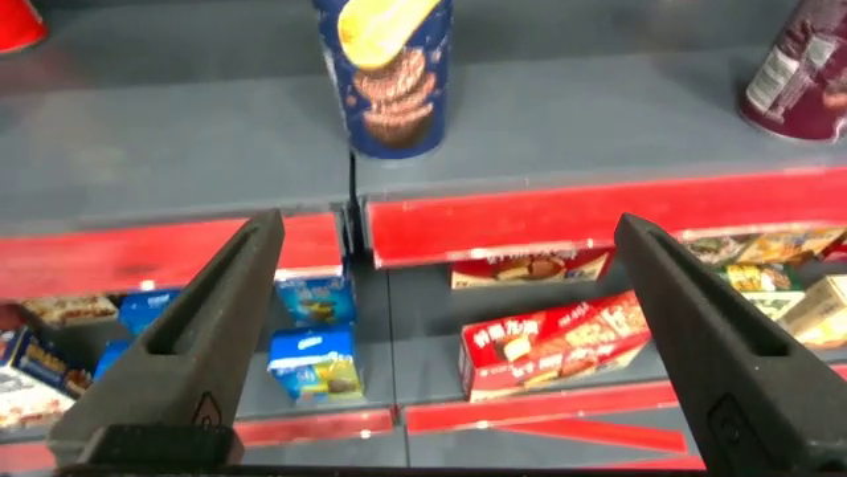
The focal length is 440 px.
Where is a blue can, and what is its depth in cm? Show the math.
Location: (392, 90)
Opposite edges: (332, 79), (446, 79)
Size in pixels = 446 - 332 = 114 px
Real size ≈ 6.3 cm
Depth = focal length × real size / size in pixels = 440 × 6.3 / 114 = 24.3 cm
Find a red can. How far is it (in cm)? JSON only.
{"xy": [792, 105], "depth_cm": 26.1}
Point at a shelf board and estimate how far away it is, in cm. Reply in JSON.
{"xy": [172, 121], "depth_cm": 30.4}
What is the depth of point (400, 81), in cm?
23.1
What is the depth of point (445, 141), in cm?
28.7
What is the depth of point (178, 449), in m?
0.06
